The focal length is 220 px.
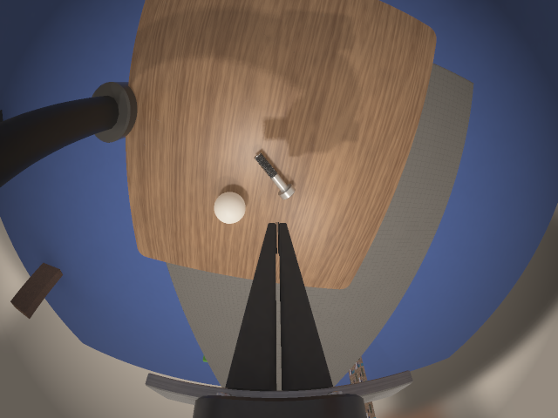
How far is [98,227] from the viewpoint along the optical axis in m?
1.452

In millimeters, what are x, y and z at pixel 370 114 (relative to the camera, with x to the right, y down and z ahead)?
(120, -124, 251)

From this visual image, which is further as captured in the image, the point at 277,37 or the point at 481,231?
the point at 481,231

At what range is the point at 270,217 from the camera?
1.055 feet

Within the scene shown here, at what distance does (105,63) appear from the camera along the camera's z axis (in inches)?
34.35

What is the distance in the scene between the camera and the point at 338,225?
33.0cm

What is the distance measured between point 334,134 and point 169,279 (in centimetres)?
190.4

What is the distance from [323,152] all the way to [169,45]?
9.97 inches

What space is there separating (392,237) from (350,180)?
0.141 meters

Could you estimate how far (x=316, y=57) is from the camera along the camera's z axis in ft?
0.718

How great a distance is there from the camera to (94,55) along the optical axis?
82.7 centimetres

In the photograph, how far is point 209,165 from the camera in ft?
0.930

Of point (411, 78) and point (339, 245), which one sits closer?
point (411, 78)

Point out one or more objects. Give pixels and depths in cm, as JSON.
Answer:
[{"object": "ball", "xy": [229, 207], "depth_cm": 26.8}, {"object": "bolt", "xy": [275, 178], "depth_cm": 27.5}]

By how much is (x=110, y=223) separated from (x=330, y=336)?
1802 mm

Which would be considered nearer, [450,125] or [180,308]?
[450,125]

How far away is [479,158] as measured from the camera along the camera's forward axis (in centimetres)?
118.5

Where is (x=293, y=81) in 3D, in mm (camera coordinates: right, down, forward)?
(17, -155, 234)
